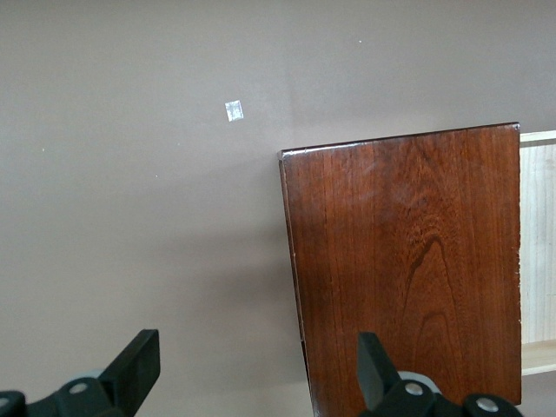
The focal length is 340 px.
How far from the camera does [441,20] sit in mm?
534

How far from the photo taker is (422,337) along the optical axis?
0.390 meters

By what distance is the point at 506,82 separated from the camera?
0.554 m

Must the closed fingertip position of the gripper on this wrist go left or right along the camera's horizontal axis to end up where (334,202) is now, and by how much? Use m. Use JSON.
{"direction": "right", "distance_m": 0.068}

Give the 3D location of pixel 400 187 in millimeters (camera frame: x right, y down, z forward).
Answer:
(129, -27, 359)

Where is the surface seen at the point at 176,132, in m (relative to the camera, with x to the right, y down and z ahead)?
(-0.167, -0.128, 0.541)

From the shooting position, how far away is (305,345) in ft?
1.263

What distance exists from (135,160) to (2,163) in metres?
0.212

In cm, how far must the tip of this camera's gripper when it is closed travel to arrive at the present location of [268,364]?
49.6

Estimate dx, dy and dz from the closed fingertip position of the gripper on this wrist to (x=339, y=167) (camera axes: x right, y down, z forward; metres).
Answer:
(0.072, -0.109, 0.188)

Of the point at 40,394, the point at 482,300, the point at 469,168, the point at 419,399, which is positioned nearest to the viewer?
the point at 419,399

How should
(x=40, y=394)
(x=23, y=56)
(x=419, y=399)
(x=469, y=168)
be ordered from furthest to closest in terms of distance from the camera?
(x=40, y=394), (x=23, y=56), (x=469, y=168), (x=419, y=399)

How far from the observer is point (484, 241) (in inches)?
14.72

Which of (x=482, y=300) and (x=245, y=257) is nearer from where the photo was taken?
(x=482, y=300)

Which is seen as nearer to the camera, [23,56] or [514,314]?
[514,314]

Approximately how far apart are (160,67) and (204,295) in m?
0.382

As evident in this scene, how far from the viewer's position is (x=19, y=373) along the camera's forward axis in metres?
0.591

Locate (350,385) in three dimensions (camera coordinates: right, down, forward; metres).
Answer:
(0.082, 0.204, 0.394)

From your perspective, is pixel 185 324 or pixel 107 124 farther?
pixel 185 324

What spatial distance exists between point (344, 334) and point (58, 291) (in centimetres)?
49.1

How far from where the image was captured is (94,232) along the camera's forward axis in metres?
0.560

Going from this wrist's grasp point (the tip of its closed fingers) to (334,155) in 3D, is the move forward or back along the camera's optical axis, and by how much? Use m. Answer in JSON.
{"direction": "forward", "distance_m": 0.186}

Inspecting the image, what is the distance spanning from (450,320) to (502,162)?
0.612ft

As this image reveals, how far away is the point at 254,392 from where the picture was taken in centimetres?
61.8

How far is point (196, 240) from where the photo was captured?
0.570 m

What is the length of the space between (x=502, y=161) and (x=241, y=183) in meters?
0.363

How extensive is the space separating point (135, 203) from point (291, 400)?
454mm
